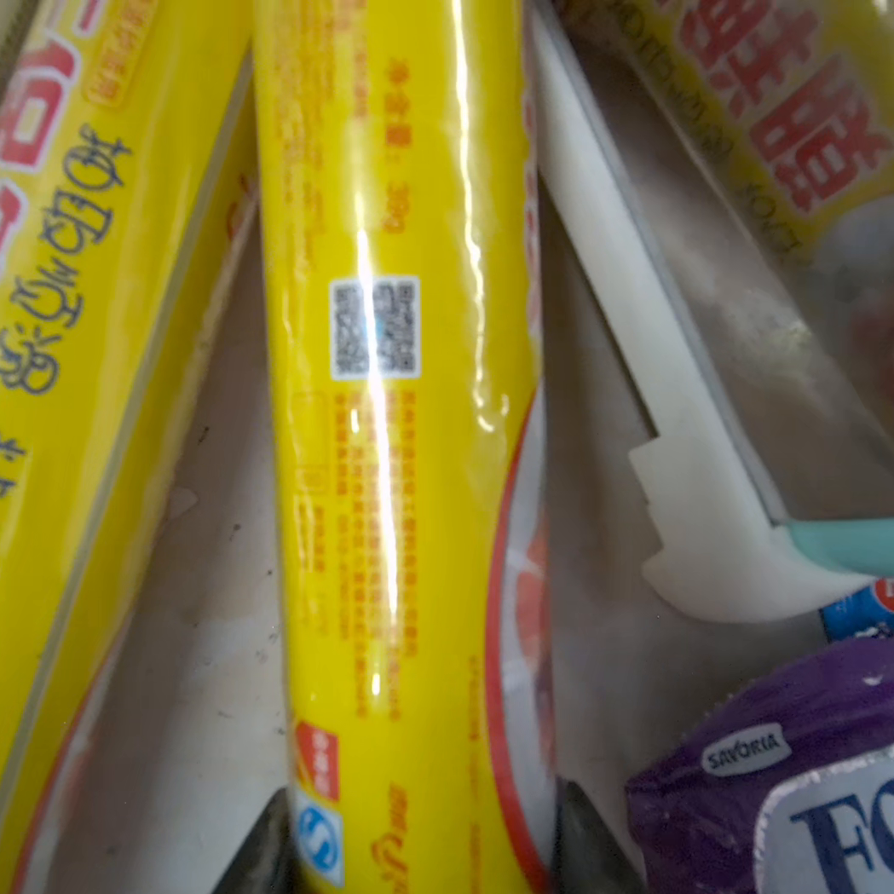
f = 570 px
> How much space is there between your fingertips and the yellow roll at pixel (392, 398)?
From the fingertips, the distance to the yellow roll at pixel (392, 398) comes to 6.6 centimetres.
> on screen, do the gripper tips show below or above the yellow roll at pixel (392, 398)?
In the picture, the gripper tips are below the yellow roll at pixel (392, 398).
